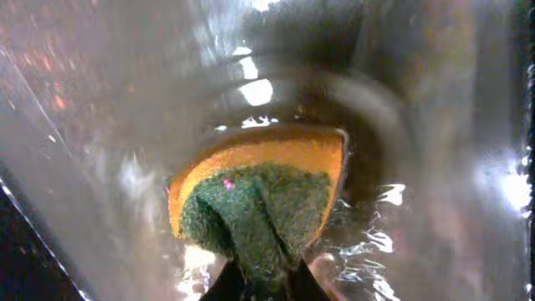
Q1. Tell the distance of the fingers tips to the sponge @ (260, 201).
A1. 3.2 cm

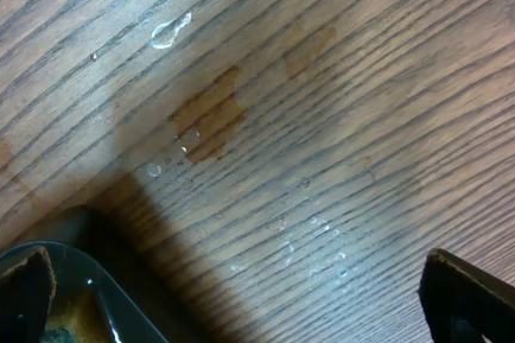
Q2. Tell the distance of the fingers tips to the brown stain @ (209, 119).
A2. 9.0 cm

